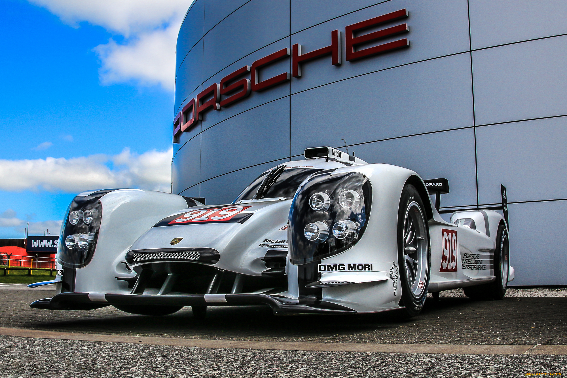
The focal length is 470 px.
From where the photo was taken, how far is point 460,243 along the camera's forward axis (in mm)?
4238

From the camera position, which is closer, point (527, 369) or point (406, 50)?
point (527, 369)

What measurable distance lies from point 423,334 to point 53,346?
1828 mm

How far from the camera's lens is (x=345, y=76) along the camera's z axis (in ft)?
32.7

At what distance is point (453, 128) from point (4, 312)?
24.1 ft

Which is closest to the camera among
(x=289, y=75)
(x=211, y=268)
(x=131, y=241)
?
(x=211, y=268)

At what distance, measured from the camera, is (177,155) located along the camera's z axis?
687 inches

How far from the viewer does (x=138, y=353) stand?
6.59 feet

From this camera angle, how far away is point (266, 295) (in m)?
2.58

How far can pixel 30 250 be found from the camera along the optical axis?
165 ft

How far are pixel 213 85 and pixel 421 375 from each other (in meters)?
12.7

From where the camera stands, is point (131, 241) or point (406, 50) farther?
point (406, 50)

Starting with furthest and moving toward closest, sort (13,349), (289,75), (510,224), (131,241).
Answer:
(289,75)
(510,224)
(131,241)
(13,349)

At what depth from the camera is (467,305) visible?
4551mm

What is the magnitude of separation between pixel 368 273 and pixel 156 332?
1329 millimetres

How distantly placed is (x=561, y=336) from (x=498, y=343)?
39 cm

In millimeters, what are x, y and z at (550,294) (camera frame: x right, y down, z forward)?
(3648, 1445, 6484)

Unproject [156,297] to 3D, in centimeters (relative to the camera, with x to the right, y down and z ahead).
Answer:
(-77, 66, 287)

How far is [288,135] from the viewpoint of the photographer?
10883 mm

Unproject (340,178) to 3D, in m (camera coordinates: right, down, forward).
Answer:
(0.35, -0.07, 2.95)

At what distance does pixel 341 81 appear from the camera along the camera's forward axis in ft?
32.9

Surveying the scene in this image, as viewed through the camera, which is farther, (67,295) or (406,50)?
(406,50)

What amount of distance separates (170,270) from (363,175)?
1.43 metres
